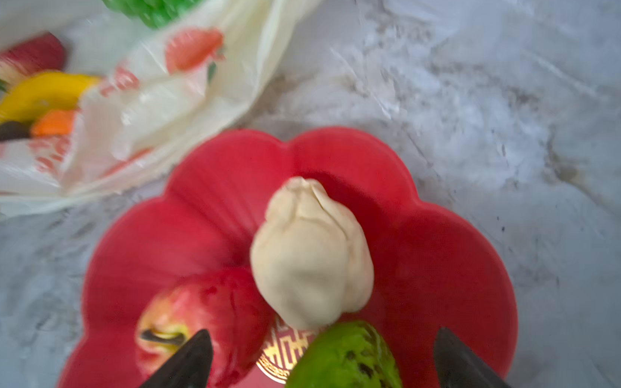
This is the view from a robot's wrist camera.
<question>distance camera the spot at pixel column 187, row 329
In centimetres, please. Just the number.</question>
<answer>12.7</answer>
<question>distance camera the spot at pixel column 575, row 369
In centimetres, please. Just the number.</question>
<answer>14.1</answer>
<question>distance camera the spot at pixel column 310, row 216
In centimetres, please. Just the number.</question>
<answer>13.4</answer>
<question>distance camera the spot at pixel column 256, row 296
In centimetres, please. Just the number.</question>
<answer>14.8</answer>
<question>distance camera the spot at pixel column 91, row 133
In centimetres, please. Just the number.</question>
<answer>20.3</answer>
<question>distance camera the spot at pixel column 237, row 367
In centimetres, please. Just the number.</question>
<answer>12.6</answer>
